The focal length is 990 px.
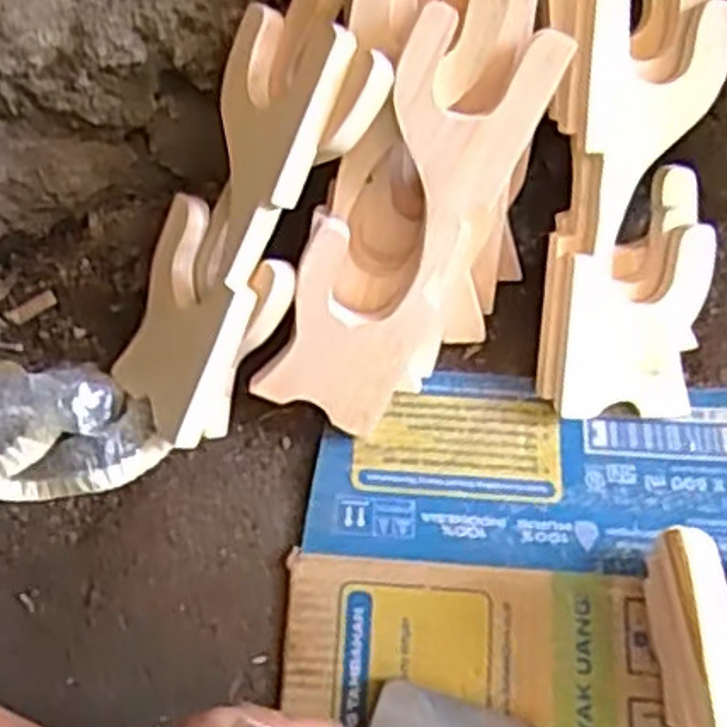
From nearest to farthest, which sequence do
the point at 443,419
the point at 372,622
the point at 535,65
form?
the point at 535,65 → the point at 372,622 → the point at 443,419

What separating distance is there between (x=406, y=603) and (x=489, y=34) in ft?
0.909

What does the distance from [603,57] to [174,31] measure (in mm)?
216

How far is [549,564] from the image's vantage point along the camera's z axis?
51.6 centimetres

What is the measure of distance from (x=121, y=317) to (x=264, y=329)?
0.346 ft

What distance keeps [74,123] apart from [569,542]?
35.1 cm

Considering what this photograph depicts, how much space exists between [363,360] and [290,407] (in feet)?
0.206

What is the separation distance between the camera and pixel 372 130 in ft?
1.563

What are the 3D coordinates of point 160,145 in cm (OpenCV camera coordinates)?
(-11.7, -12.6, 57.1)

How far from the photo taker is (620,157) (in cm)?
50.6

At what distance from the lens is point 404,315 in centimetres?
50.5

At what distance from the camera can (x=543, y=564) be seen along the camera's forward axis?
51.6 cm

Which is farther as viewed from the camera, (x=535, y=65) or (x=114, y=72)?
(x=114, y=72)

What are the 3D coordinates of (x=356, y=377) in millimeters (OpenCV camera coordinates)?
(-4, 7, 516)

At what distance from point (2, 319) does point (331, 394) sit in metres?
0.202

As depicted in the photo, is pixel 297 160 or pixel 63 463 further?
pixel 63 463

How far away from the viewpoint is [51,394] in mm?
525

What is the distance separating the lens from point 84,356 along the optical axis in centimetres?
56.8

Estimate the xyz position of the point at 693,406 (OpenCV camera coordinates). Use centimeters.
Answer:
(18.4, 2.4, 56.2)

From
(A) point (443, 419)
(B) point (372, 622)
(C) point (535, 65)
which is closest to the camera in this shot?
(C) point (535, 65)

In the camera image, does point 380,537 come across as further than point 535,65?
Yes

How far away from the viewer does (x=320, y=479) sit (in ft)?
1.742

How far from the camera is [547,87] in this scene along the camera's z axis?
450mm
